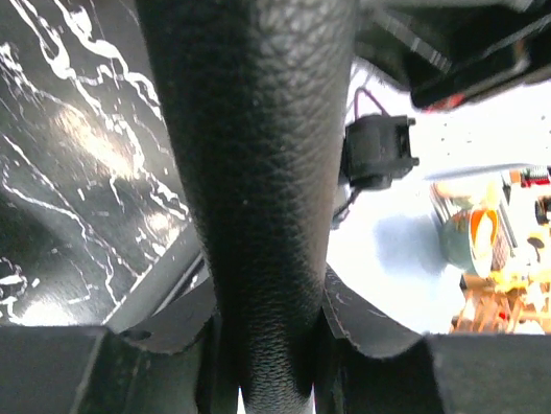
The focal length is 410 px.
Nearer to camera: the spot at (381, 96), or the spot at (3, 25)? Answer in a sentence. That's the spot at (3, 25).
Quick one: the spot at (501, 119) or the spot at (81, 104), which is farther out from the camera? Answer in a sentence. The spot at (501, 119) is further away.
Which of the spot at (55, 19) and the spot at (414, 65) is at the front, depth-wise? Tell me briefly. The spot at (414, 65).
